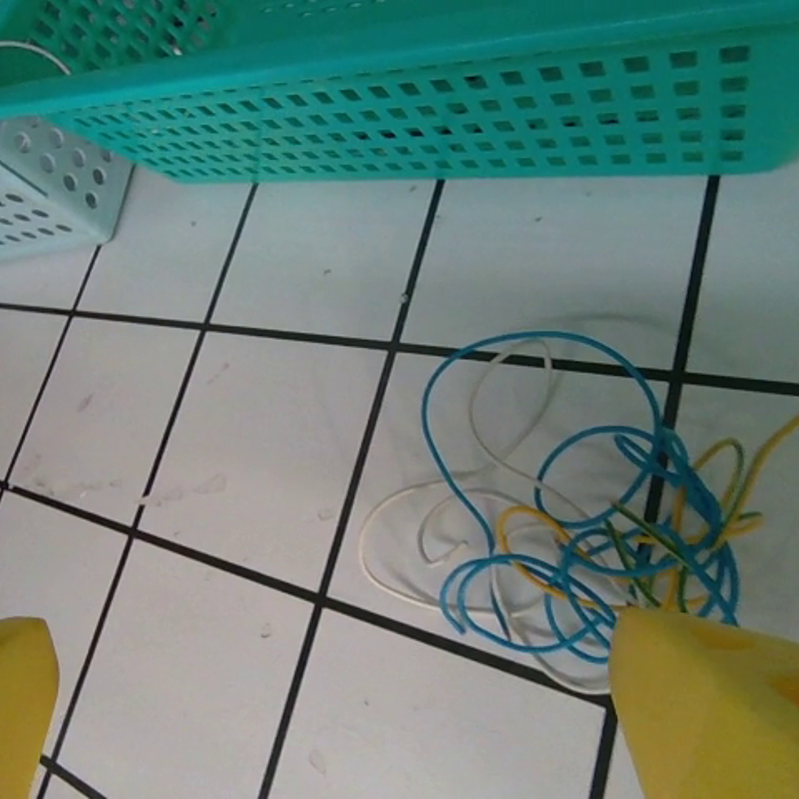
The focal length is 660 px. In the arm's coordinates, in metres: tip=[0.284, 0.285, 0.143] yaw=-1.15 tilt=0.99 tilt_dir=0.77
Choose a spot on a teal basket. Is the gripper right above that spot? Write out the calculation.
Teal basket: at (678, 120)
Spot straight below the gripper: (532, 679)
Error right in the picture ≈ 0.074 m
Error up in the picture ≈ 0.142 m
Picture right, in the arm's axes = (cos(yaw), sin(yaw)) = (cos(-1.15), sin(-1.15)) = (0.408, -0.913)
Picture up, in the arm's axes = (-sin(yaw), cos(yaw)) = (0.913, 0.408)
Move = error right × picture right + error up × picture up = 0.074 × (0.408, -0.913) + 0.142 × (0.913, 0.408) = (0.160, -0.010) m
New position = tip + move = (0.284, 0.285) + (0.160, -0.010) = (0.444, 0.275) m
Length of the move = √(0.160² + (-0.010)²) = 0.160 m
Lined up (within 0.02 m)? 0.160 ≥ 0.02, so no
